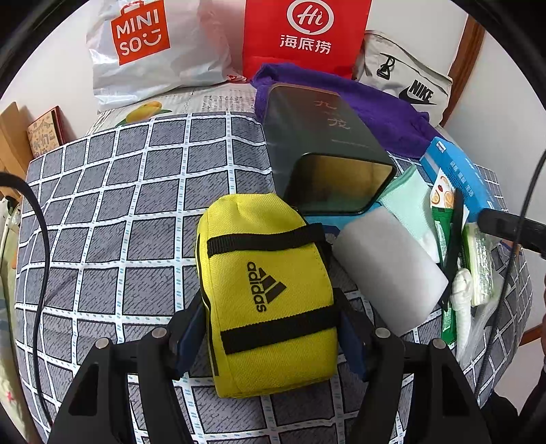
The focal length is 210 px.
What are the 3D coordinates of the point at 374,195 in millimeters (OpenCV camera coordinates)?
(85, -34, 153)

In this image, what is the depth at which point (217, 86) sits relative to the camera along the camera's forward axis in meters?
0.289

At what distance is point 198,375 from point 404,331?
127mm

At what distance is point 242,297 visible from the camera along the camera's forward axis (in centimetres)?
9.3

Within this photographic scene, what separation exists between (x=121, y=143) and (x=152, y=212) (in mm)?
109

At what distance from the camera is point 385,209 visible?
0.460 ft

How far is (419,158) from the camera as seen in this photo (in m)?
0.245

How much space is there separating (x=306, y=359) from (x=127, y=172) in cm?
20.8

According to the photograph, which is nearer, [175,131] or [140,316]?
[140,316]

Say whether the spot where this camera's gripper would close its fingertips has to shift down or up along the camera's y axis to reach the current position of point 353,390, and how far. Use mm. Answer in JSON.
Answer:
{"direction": "down", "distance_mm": 59}

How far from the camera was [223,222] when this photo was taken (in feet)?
0.374

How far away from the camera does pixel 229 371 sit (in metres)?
0.075

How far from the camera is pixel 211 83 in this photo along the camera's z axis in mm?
282

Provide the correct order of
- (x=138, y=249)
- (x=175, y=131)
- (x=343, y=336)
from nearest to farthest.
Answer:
(x=343, y=336) < (x=138, y=249) < (x=175, y=131)

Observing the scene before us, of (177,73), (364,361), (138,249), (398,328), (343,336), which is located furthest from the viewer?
(177,73)

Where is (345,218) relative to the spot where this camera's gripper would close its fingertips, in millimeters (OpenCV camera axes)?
(65, -51, 40)

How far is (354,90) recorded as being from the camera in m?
0.328

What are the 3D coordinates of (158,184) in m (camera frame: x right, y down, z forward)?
(-0.096, -0.046, 0.160)

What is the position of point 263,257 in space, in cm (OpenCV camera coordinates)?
(-0.3, 1.0, 10.7)

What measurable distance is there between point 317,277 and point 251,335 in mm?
44

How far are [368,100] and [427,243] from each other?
0.354m

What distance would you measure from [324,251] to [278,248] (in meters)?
0.030

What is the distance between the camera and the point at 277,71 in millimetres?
298

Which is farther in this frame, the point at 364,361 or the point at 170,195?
the point at 170,195

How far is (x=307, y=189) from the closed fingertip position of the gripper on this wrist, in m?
0.072

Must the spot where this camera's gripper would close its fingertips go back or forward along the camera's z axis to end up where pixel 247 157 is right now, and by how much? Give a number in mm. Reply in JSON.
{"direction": "forward", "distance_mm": 51}

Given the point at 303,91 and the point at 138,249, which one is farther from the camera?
the point at 303,91
